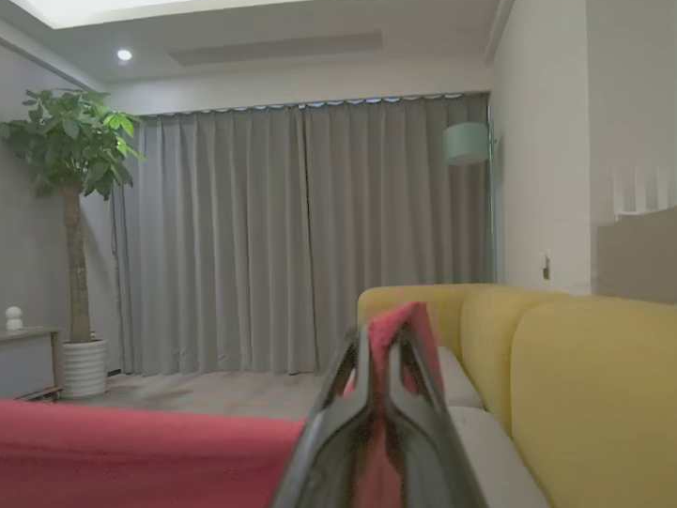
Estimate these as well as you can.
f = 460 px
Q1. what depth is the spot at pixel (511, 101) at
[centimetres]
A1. 264.8 cm.

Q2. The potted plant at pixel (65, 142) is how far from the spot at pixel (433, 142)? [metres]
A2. 2.365 m.

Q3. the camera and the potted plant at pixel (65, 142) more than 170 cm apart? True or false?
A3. True.

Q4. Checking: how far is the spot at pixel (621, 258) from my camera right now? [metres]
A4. 1.277 m.

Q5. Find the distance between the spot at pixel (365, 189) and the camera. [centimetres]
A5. 350.2 cm.

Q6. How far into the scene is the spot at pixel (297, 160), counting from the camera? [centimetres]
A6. 359.8 cm.

